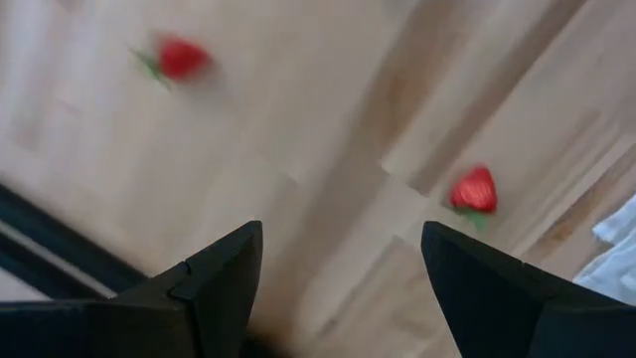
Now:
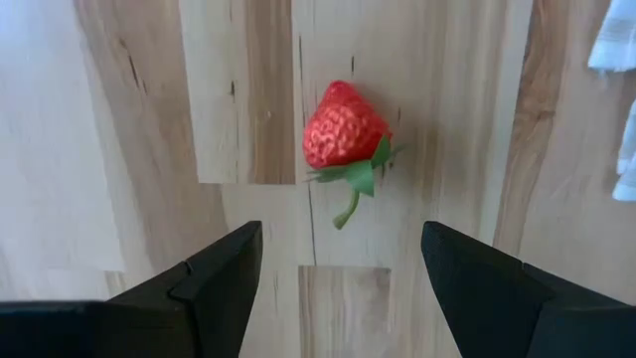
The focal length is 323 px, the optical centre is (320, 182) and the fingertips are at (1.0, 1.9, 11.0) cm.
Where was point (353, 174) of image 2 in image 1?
[472, 215]
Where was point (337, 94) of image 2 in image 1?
[483, 173]
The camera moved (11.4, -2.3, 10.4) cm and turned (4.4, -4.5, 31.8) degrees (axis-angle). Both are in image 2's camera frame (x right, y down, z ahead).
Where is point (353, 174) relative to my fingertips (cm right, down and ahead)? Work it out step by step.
Same point in image 1: (472, 215)
Lens distortion: small
Without the rotation = (472, 215) rotated by (-4.4, 4.5, -31.8) degrees = (504, 145)
Parallax in x = 504 − 353 = 151 px
Pixels from centre = 504 − 320 = 184 px
Depth = (focal length × move right − pixels from centre × move ahead) / parallax = (323 × 11.4 − 184 × 10.4) / 151 = (3682.2 − 1913.6) / 151 = 1768.6 / 151 = 11.7 cm
Right of the camera = (x − centre x) × depth / focal length = (353 − 320) × 11.7 / 323 = 1.2 cm
Down from the camera = (y − centre y) × depth / focal length = (174 − 182) × 11.7 / 323 = -0.3 cm
Offset = (right, down, depth) − fingertips = (1.2, -0.3, 11.7) − (1.0, 1.9, 11.0) = (0.2, -2.2, 0.7) cm
Between the fingers? maybe
